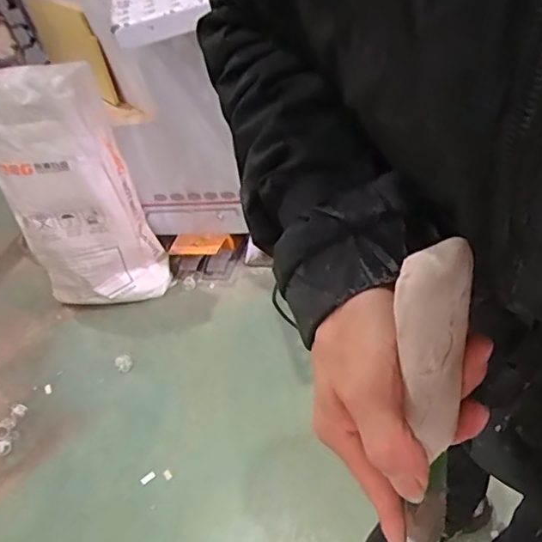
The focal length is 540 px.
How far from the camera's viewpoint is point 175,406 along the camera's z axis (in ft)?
4.713

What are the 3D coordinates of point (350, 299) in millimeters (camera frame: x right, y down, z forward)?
(38, 13, 250)

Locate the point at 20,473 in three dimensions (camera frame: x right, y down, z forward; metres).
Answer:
(-0.590, 0.484, 1.342)

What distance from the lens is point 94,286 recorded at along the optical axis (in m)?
1.711

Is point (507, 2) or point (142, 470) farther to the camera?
point (142, 470)

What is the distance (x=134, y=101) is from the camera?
177.0cm

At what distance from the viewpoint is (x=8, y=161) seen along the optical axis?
57.92 inches

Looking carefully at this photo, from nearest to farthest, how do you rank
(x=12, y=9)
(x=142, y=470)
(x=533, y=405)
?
(x=533, y=405), (x=142, y=470), (x=12, y=9)

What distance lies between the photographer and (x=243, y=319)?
5.462 feet

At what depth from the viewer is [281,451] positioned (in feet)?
4.164

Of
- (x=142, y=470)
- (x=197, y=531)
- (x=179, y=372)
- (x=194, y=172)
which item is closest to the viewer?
(x=197, y=531)

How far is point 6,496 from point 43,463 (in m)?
0.098

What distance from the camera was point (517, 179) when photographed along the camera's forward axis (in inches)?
6.87

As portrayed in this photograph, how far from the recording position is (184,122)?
1.663 metres

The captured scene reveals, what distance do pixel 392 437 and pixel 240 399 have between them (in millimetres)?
1220

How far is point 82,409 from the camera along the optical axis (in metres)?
1.470

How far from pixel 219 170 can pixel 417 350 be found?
5.085 feet

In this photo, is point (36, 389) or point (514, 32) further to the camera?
point (36, 389)

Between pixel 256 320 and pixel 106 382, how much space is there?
1.465ft

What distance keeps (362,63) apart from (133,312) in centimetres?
160.0

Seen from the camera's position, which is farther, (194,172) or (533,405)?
(194,172)

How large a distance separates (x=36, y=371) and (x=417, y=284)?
158.3 cm

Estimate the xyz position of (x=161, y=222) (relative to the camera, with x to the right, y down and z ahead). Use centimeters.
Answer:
(-35.0, -15.4, 183.2)
